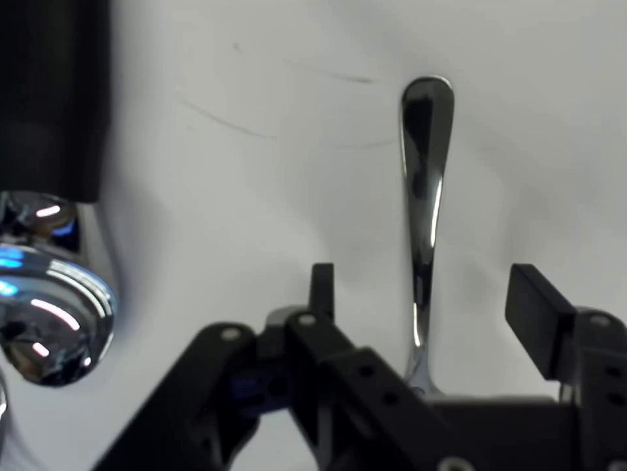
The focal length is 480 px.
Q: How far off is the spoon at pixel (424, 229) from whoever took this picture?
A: 0.183 m
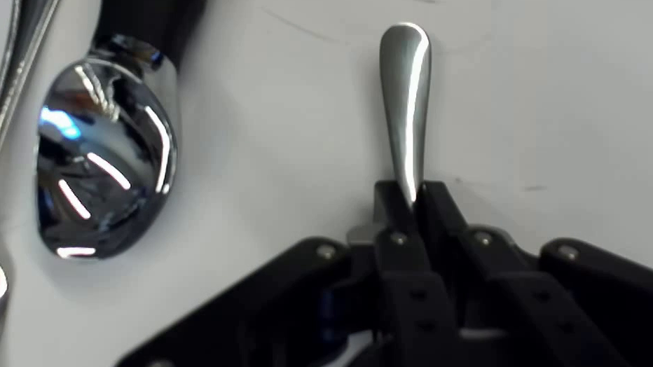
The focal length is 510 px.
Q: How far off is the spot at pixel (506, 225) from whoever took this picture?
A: 0.182 m
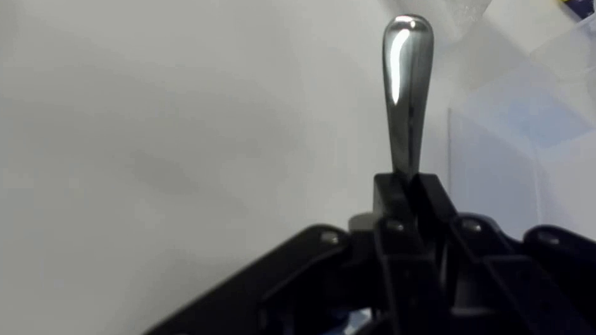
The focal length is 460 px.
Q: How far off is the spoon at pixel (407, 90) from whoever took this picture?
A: 0.171 m
